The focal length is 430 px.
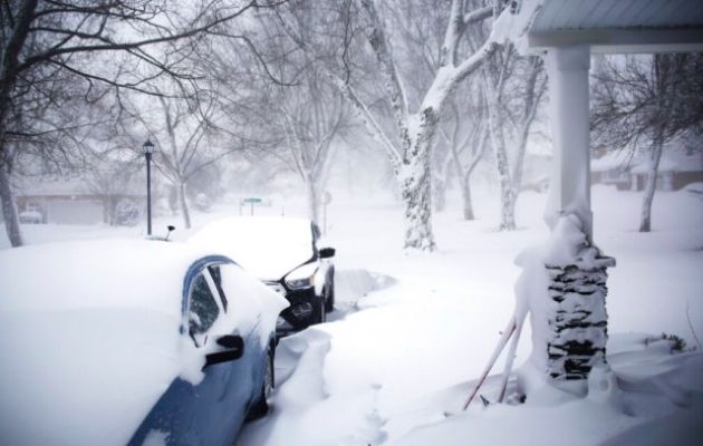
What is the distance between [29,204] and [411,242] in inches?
1601

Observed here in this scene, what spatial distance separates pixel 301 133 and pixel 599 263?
21.8m

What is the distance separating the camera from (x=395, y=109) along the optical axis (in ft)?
43.1

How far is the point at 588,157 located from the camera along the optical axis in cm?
357

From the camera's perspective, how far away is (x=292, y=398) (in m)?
4.19

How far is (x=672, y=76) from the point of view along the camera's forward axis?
1129 centimetres

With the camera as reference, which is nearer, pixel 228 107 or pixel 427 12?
pixel 228 107

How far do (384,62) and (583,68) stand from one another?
9738 millimetres

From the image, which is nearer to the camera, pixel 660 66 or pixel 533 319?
pixel 533 319

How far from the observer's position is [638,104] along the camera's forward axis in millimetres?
11117

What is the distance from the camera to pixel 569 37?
143 inches

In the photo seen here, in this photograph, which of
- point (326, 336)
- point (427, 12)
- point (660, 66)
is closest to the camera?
point (326, 336)

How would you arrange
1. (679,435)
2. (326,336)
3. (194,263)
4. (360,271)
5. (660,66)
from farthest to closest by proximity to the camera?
(660,66), (360,271), (326,336), (194,263), (679,435)

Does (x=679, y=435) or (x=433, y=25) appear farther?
(x=433, y=25)

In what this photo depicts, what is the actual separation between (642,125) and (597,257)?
9927 millimetres

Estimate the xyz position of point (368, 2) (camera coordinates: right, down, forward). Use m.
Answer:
(0.47, -6.02, 11.84)

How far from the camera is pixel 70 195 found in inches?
1524

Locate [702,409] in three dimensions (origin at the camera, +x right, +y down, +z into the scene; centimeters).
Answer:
(234, 125, 289)

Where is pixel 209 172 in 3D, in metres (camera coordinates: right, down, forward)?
(-16.47, -5.88, 50.16)

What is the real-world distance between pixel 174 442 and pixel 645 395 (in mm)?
3232

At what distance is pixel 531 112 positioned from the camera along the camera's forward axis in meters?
22.2

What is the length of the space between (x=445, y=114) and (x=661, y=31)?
1023 inches

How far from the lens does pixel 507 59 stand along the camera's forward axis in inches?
784
